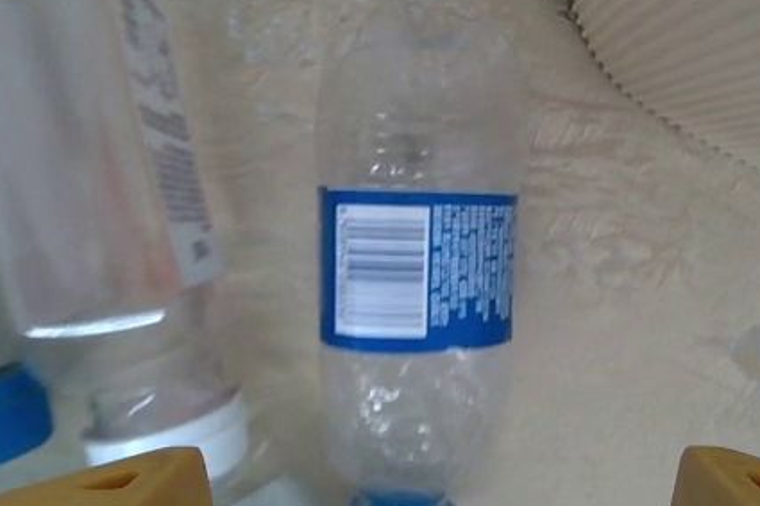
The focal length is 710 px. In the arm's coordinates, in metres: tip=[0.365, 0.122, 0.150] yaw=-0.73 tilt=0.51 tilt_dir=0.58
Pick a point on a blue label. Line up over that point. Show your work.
Blue label: pixel (415, 261)
Going straight down, the gripper lands at: (396, 367)
Offset right in the image ≈ 0.005 m
Offset up in the image ≈ 0.027 m
Image right, in the arm's axes = (cos(yaw), sin(yaw)) = (cos(-0.73), sin(-0.73)) = (0.745, -0.667)
Image up, in the arm's axes = (-sin(yaw), cos(yaw)) = (0.667, 0.745)
Move = offset right × image right + offset up × image up = 0.005 × (0.745, -0.667) + 0.027 × (0.667, 0.745) = (0.022, 0.017) m
Target = tip + move = (0.365, 0.122) + (0.022, 0.017) = (0.387, 0.139) m
Length of the move = √(0.022² + 0.017²) = 0.028 m
Lined up already (within 0.02 m)? 0.028 ≥ 0.02, so no
